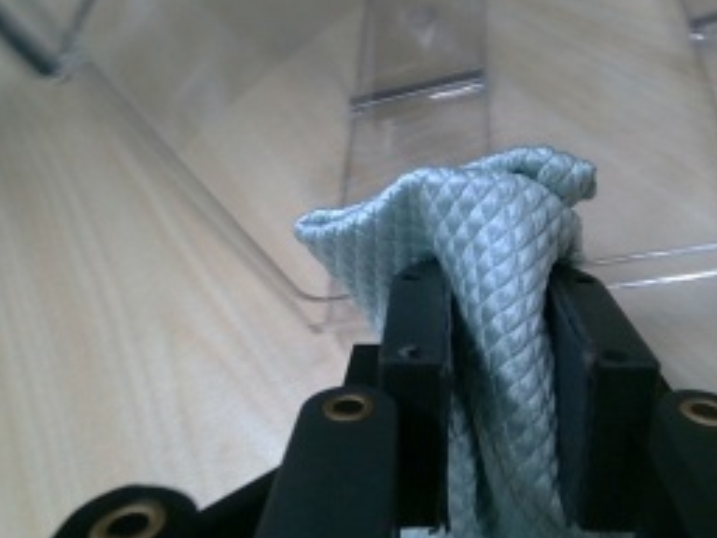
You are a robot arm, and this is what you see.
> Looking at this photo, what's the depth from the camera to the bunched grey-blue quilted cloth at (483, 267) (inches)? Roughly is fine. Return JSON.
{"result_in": 3}
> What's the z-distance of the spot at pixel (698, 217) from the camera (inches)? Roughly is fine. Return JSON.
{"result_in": 5}
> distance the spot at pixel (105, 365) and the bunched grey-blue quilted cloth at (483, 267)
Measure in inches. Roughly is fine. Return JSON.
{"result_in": 5}
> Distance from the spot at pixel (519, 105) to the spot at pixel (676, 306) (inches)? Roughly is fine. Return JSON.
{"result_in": 3}
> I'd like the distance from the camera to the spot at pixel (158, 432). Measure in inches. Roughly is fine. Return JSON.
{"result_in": 6}
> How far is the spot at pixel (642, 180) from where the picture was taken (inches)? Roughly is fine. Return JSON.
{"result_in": 6}
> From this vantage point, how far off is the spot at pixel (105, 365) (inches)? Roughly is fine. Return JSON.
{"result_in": 7}
